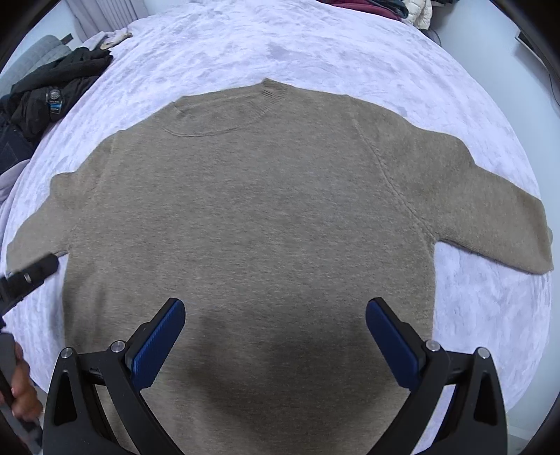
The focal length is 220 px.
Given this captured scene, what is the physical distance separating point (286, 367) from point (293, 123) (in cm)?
22.9

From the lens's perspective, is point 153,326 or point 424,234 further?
point 424,234

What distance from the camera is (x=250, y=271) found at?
162 mm

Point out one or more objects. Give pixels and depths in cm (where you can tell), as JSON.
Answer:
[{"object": "pale bed cover", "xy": [280, 46]}, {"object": "tan sweater", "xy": [244, 217], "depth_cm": 17.8}]

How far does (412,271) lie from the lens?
0.493 feet

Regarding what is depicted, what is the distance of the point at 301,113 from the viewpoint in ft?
0.68

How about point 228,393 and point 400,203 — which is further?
point 400,203

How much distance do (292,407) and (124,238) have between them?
0.722ft

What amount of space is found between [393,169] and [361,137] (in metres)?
0.05

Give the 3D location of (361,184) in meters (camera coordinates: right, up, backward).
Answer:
(0.079, 0.049, -0.179)

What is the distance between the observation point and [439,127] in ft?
0.65

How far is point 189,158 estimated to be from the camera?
20.4 cm

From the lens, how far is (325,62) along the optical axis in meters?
0.23

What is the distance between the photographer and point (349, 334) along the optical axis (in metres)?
0.14

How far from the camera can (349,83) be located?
8.77 inches

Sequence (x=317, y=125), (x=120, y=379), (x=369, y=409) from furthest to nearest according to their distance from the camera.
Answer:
(x=317, y=125) > (x=369, y=409) > (x=120, y=379)

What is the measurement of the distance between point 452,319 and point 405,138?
0.637 feet

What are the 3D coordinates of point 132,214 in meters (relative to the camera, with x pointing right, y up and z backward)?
(-0.150, 0.027, -0.190)
